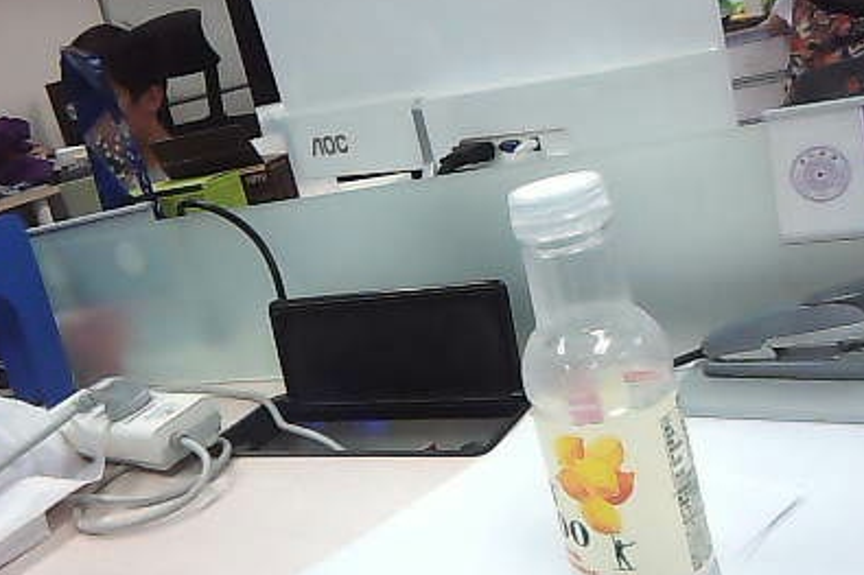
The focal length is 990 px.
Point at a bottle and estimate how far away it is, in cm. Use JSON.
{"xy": [598, 359], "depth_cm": 39.6}
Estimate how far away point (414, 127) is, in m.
0.98
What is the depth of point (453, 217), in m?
0.77
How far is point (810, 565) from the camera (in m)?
0.46
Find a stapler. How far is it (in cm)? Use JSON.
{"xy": [821, 337], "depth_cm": 63.1}
